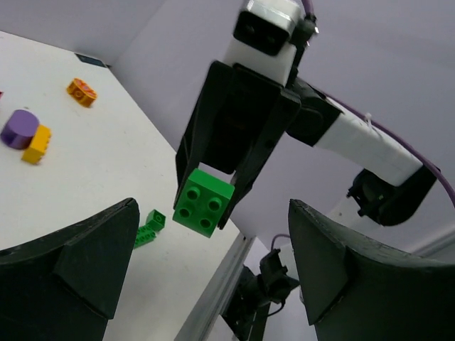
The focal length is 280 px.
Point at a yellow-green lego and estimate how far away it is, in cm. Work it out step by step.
Location: (206, 195)
Opposite edges: (189, 227), (214, 177)
Size in pixels = sqrt((214 - 189)^2 + (227 - 177)^2) = 56 px
Physical size ≈ 4.1 cm
Depth = focal length * physical size / size in pixels = 280 * 4.1 / 56 = 20.5 cm
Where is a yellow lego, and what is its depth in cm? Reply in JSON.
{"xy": [35, 152], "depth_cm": 43.2}
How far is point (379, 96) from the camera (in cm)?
73.1
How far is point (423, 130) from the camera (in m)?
0.71
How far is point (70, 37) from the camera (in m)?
0.73
